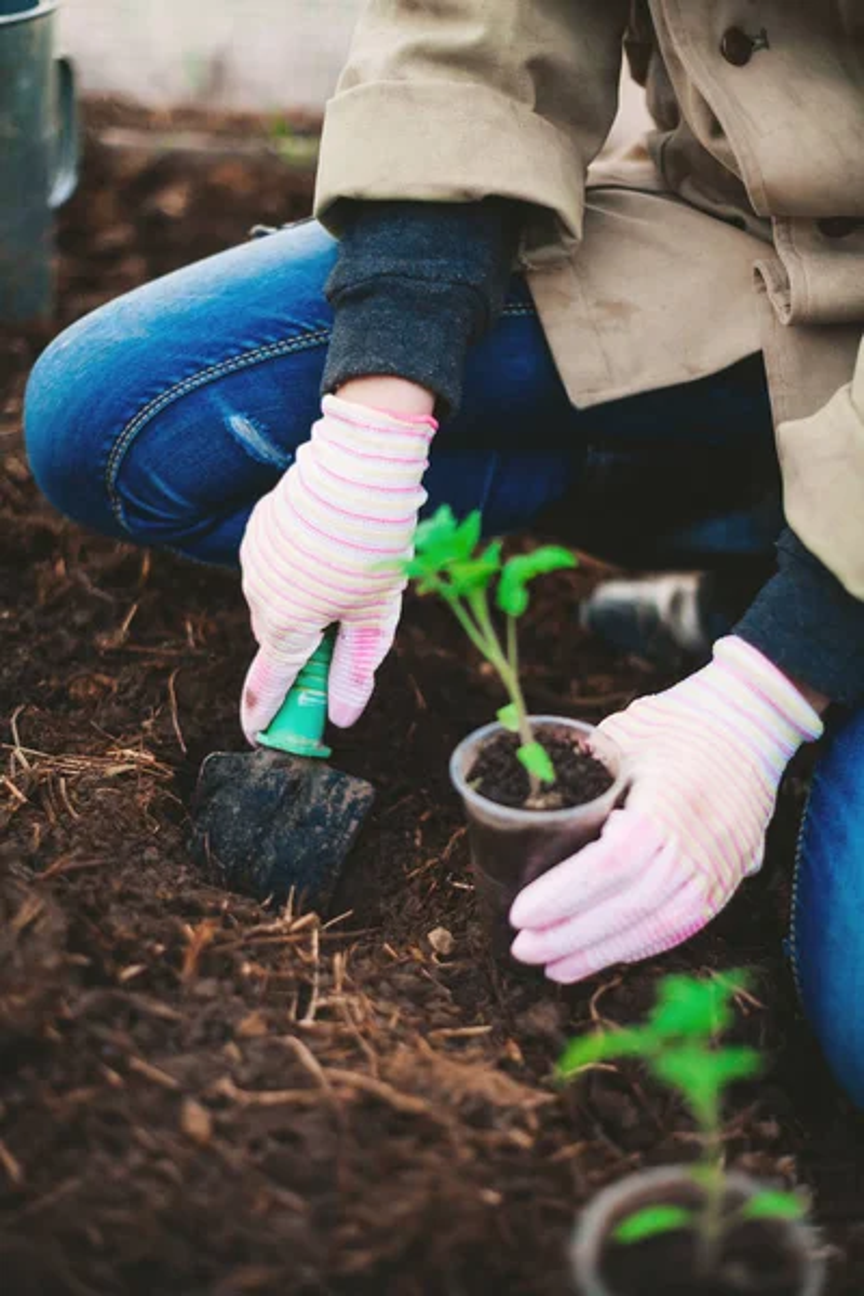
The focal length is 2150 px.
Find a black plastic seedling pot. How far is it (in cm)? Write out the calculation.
Pixel: (528, 830)
Edges: (493, 951), (579, 722)
Size in the image = sqrt((579 - 493)^2 + (951 - 722)^2) = 245 px
Real size ≈ 10.3 cm
Distance = focal length * real size / size in the image = 2150 * 10.3 / 245 = 90.4 cm
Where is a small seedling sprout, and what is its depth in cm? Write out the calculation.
Pixel: (700, 1091)
Edges: (668, 977), (713, 1266)
Size in the image = sqrt((713 - 668)^2 + (1266 - 977)^2) = 292 px
Real size ≈ 10.3 cm
Distance = focal length * real size / size in the image = 2150 * 10.3 / 292 = 75.8 cm
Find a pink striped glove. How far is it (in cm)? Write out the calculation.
Pixel: (331, 556)
Edges: (253, 741), (374, 413)
Size in the image = sqrt((374 - 253)^2 + (741 - 413)^2) = 350 px
Real size ≈ 16.3 cm
Distance = focal length * real size / size in the image = 2150 * 16.3 / 350 = 100.1 cm
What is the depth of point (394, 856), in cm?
110.7
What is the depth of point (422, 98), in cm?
101.3
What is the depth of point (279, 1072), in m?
0.87
